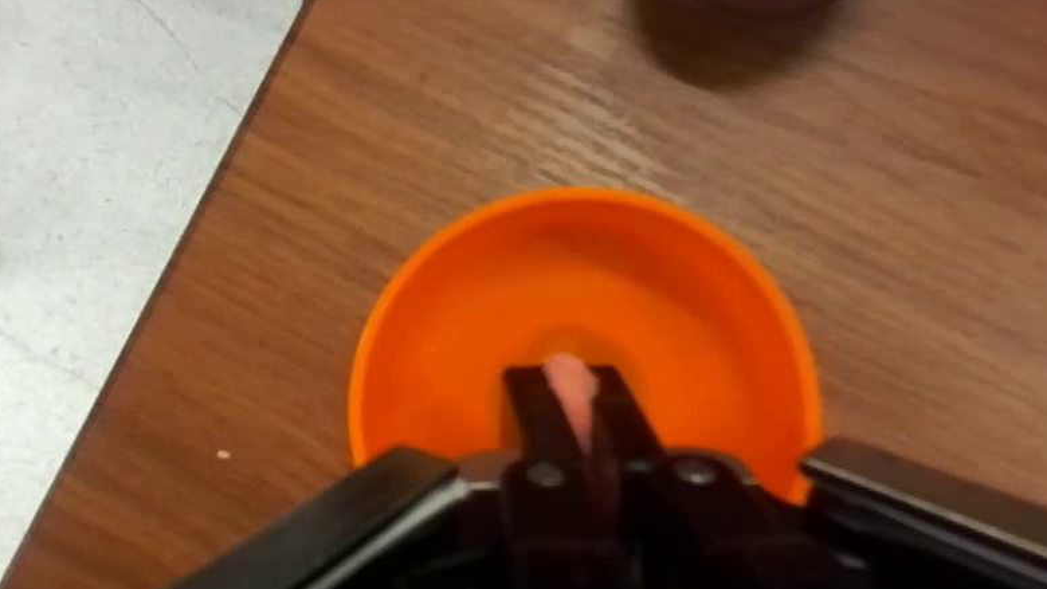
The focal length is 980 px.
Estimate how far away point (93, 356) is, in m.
1.044
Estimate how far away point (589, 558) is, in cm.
10.2
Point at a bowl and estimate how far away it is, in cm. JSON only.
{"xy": [467, 277], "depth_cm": 20.3}
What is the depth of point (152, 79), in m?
1.076
